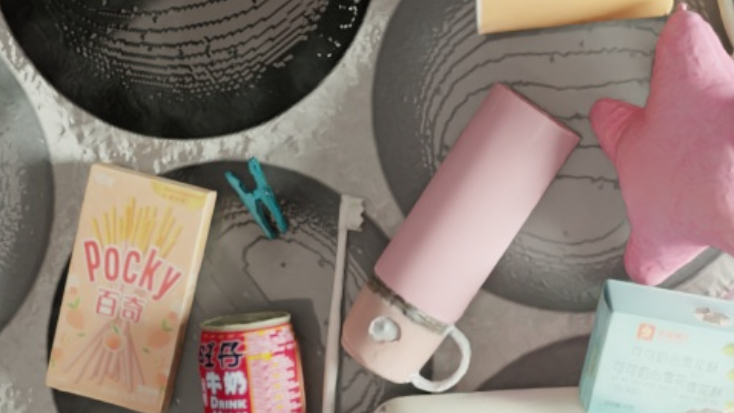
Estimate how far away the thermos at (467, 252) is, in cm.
90.5
